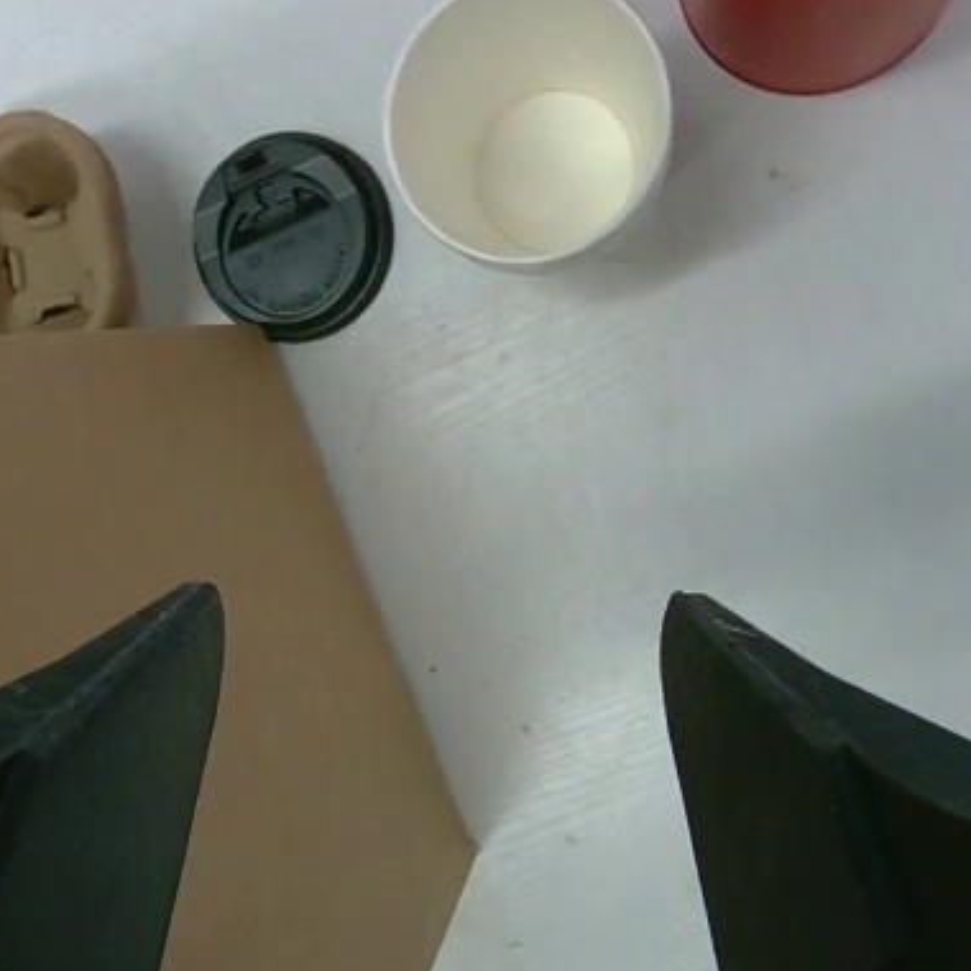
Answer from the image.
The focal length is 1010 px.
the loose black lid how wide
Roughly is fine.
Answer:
9 cm wide.
